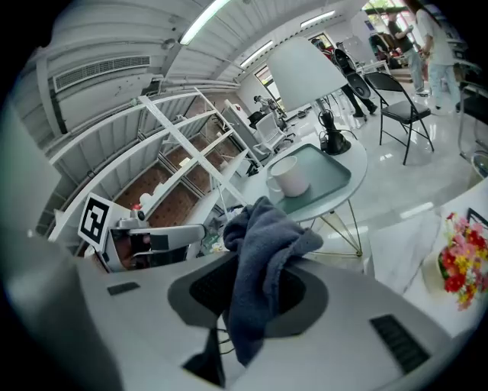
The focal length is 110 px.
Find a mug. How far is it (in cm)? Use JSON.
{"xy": [285, 172], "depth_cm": 27.7}
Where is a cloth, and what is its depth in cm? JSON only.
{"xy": [264, 239], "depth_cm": 8.5}
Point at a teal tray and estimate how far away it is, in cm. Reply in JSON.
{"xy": [325, 174], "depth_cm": 29.9}
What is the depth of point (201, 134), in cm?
201.3
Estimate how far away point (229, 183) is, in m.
1.343
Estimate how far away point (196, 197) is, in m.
1.652
